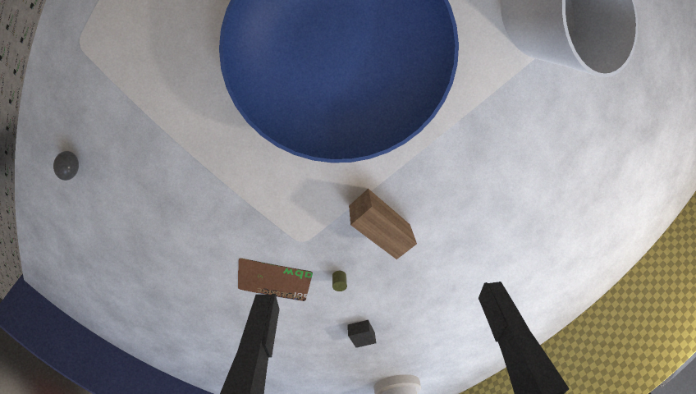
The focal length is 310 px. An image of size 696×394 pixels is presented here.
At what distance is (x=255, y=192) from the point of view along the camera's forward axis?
0.925ft

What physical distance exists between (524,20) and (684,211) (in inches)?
22.67

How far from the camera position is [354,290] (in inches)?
14.07

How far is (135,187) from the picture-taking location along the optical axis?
27.2 centimetres

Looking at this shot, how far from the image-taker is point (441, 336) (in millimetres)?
427

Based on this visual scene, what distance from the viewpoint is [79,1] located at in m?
0.166

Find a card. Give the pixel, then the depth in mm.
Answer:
(273, 279), 341 mm

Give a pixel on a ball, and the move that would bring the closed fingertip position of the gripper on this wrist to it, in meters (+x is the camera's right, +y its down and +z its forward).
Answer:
(66, 165), offset (-0.312, -0.074, 0.108)

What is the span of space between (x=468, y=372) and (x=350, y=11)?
629mm

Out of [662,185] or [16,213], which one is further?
[662,185]

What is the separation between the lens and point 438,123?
0.255 meters

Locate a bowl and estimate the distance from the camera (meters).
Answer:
(338,71), 0.226 meters

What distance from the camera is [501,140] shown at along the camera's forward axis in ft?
0.874

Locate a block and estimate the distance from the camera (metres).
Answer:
[381,224], 0.268 metres

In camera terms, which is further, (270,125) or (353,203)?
(353,203)

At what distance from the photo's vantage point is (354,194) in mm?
288

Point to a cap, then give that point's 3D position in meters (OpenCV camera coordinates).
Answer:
[339,281], at (-0.009, 0.092, 0.324)

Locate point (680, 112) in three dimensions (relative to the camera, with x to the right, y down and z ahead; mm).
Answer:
(494, -126, 243)

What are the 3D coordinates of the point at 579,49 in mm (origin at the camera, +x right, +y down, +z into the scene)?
(206, -132, 195)

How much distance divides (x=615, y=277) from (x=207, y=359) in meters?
0.770

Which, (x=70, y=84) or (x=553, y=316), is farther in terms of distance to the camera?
(x=553, y=316)

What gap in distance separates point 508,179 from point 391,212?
0.130 m
